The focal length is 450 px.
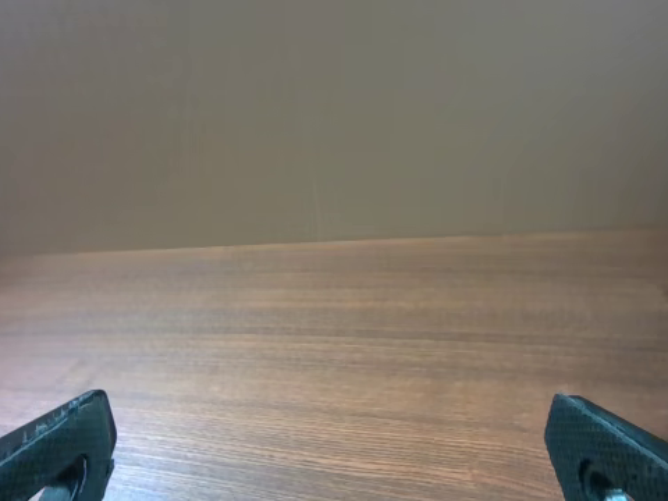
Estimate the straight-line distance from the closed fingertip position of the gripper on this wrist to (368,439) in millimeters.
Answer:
255

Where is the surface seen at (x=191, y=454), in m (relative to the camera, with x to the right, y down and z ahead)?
(-0.108, 0.154, 0.342)

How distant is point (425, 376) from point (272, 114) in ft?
1.268

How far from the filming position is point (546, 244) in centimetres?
54.5

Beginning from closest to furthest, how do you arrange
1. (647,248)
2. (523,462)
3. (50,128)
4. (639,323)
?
(523,462)
(639,323)
(647,248)
(50,128)

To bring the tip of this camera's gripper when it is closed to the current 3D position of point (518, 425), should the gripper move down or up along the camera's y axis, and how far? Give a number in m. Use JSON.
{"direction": "down", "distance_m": 0.089}

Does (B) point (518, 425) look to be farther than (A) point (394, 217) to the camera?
No

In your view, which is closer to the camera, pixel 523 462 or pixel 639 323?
pixel 523 462

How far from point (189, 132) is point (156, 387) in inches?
14.23

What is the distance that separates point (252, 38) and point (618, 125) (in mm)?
435

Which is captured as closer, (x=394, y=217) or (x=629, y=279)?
(x=629, y=279)

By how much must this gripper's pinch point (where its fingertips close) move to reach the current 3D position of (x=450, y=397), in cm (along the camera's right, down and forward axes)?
(9.0, 8.0, 25.6)

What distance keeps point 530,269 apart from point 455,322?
0.129m

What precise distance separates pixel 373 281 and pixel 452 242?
13.4 cm

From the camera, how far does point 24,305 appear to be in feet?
2.092

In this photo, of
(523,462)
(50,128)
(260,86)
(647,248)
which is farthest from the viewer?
(50,128)

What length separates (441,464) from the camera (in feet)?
0.977

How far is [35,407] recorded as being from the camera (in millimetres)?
426

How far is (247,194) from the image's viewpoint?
0.655 meters

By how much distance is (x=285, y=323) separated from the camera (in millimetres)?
485

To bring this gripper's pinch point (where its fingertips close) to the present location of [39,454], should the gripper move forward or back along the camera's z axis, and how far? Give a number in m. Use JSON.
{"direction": "back", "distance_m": 0.024}

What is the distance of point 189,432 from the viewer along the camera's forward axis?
363 mm

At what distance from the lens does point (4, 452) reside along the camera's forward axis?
6.6cm

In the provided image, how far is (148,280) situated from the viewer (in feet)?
2.115

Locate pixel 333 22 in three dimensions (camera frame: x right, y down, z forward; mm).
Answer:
(-1, -262, 517)

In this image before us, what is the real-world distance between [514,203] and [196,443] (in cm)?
44.5

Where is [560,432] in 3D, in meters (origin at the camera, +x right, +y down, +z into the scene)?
(0.046, 0.037, 0.091)
